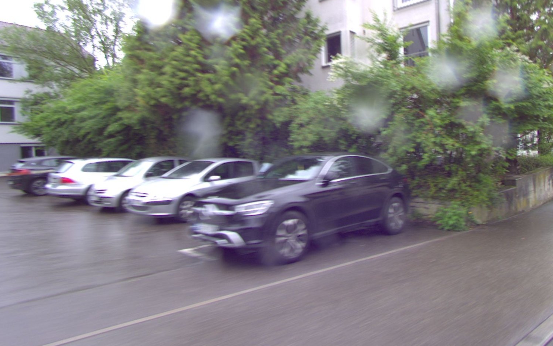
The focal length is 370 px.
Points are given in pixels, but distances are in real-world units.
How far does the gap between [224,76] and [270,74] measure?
155 centimetres

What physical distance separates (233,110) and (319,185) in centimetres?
661

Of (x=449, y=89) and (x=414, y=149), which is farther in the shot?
(x=414, y=149)

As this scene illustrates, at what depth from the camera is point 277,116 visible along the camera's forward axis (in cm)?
1023

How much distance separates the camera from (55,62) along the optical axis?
26828 millimetres

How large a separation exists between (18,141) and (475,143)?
33.0 m

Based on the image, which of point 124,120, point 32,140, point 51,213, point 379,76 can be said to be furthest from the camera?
point 32,140

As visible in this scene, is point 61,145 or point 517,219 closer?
point 517,219

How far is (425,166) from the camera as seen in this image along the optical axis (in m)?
8.82

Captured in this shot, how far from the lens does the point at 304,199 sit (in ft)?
17.5

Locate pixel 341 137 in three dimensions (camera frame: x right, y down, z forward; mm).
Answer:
(1687, -883, 9438)

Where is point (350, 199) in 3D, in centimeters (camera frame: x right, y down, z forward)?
(125, 42, 610)

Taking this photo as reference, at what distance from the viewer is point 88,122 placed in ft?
55.4

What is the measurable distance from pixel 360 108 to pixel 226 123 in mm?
4726

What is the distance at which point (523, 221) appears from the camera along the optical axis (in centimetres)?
808

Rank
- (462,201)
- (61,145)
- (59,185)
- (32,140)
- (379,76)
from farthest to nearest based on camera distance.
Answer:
(32,140), (61,145), (59,185), (379,76), (462,201)

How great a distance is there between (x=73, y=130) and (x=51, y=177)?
9.77 metres

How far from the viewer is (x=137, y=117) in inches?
541

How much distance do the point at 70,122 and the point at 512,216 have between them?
70.3ft

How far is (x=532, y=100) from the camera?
6.73m

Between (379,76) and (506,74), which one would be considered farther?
(379,76)

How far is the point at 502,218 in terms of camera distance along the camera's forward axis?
25.9 feet

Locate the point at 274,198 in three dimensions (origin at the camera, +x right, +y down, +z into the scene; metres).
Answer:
(-0.02, 0.34, 5.06)
